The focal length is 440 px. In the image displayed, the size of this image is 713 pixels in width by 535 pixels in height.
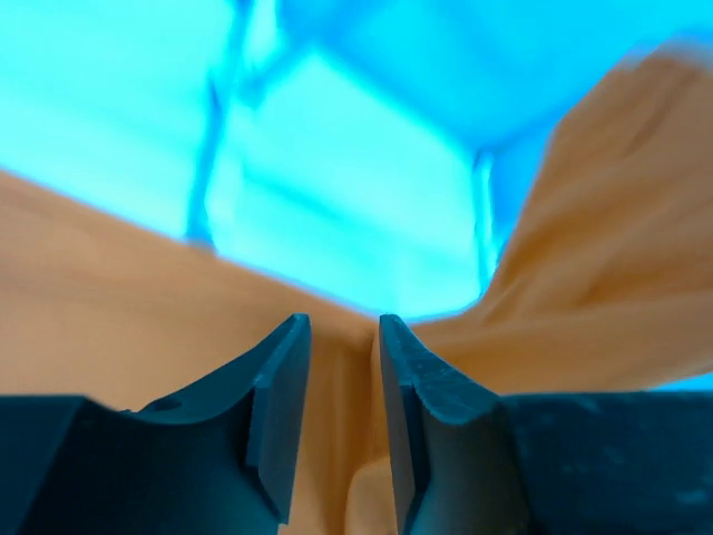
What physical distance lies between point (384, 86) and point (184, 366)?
22.14 inches

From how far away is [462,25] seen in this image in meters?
0.628

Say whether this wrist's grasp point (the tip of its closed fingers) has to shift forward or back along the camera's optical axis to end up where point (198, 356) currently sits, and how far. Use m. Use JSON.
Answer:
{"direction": "forward", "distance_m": 0.209}

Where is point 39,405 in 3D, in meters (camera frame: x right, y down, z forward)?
(-0.025, 0.010, 0.034)

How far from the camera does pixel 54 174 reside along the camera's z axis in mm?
331

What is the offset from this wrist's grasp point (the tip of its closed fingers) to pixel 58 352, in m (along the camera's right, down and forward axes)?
(-0.198, 0.037, 0.142)

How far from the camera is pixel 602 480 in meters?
0.030

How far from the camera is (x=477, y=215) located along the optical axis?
85.9 cm

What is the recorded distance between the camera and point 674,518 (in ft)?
0.094

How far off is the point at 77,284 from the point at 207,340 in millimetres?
106

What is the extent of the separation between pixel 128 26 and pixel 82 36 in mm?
50

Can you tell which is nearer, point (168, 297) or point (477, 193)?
point (168, 297)

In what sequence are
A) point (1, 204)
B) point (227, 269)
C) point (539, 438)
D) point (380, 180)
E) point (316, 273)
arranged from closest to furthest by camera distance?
point (539, 438), point (1, 204), point (227, 269), point (316, 273), point (380, 180)

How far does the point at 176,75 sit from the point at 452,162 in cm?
55.6

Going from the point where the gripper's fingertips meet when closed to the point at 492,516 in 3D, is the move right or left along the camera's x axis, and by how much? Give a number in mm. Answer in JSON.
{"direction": "right", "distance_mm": 17}

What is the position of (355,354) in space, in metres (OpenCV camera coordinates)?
(-0.004, 0.092, 0.497)

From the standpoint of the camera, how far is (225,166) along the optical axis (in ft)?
1.402

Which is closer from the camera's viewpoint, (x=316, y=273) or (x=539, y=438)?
(x=539, y=438)

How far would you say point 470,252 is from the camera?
0.802 metres

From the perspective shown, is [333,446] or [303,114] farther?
[303,114]

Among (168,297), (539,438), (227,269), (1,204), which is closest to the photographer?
(539,438)

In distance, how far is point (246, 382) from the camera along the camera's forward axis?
0.282 ft

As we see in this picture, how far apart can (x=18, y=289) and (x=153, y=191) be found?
0.449 feet

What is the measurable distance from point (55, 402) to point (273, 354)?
70mm

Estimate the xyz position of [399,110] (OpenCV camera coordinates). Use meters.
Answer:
(0.069, -0.284, 0.758)

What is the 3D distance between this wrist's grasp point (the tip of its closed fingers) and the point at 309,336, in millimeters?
13

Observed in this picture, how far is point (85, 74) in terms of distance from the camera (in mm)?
370
